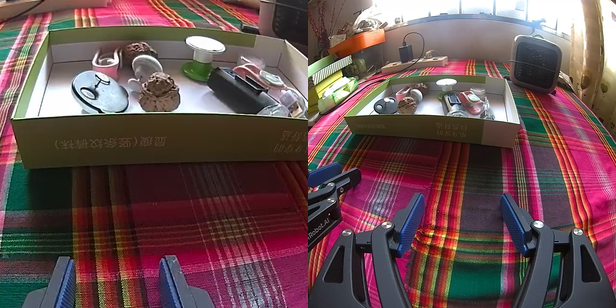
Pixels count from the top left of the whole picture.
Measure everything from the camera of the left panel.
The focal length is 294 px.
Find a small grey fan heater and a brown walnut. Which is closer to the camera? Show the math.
Small grey fan heater: at (302, 5), depth ≈ 25.6 cm
Brown walnut: at (159, 92), depth ≈ 17.8 cm
Comparison: 17.8 < 25.6
Closer: brown walnut
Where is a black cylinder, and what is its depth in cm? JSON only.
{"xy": [240, 96], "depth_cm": 19.2}
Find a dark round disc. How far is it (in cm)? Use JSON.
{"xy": [100, 93], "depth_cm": 18.5}
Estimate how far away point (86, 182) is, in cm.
16.3
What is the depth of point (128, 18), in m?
0.345
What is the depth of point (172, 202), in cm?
15.2
